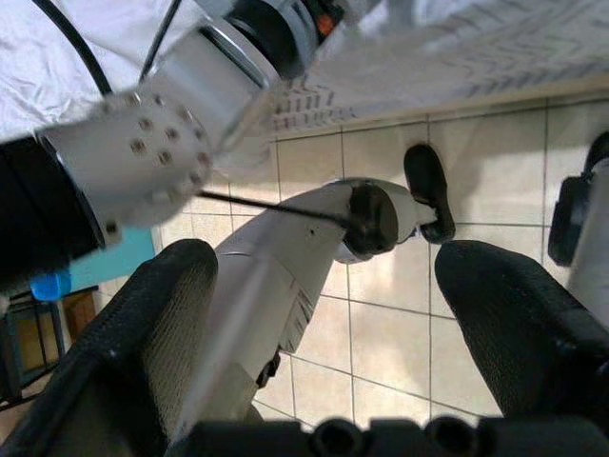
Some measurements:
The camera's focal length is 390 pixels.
Which is further off, the spot at pixel x=277, y=256 or the spot at pixel x=140, y=172?
spot at pixel x=277, y=256
Checking: how far is the spot at pixel x=447, y=52 from the spot at pixel x=140, y=172 in inches? Number only.
10.1
The spot at pixel x=230, y=316 or the spot at pixel x=362, y=86: which one is nearer the camera?
spot at pixel x=230, y=316
